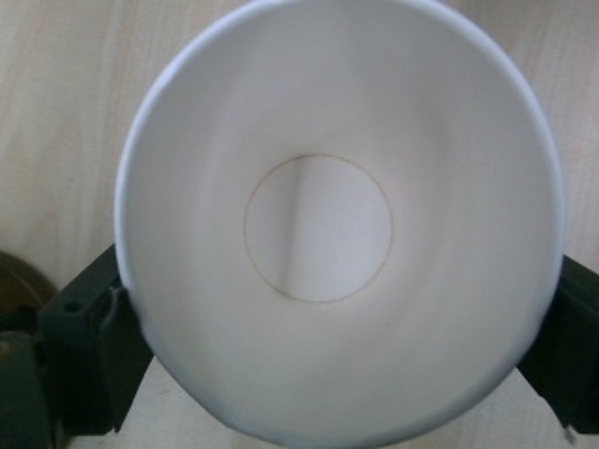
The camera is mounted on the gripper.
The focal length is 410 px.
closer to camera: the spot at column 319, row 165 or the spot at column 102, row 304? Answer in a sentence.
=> The spot at column 319, row 165 and the spot at column 102, row 304 differ in depth, and the closer of them is the spot at column 102, row 304.
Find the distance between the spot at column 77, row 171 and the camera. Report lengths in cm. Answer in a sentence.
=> The spot at column 77, row 171 has a depth from the camera of 16.3 cm.
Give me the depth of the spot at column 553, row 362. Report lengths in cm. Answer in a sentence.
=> The spot at column 553, row 362 is at a depth of 7.5 cm.
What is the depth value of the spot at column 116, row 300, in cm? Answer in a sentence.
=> The spot at column 116, row 300 sits 7.0 cm from the camera.
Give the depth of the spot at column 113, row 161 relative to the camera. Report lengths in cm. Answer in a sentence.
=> The distance from the camera to the spot at column 113, row 161 is 16.3 cm.
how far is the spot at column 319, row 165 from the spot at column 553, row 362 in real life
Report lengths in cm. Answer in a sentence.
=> The 3D distance between the spot at column 553, row 362 and the spot at column 319, row 165 comes to 9.7 cm.
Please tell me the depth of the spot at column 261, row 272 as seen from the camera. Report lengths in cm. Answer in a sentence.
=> The camera is separated from the spot at column 261, row 272 by 14.6 cm.
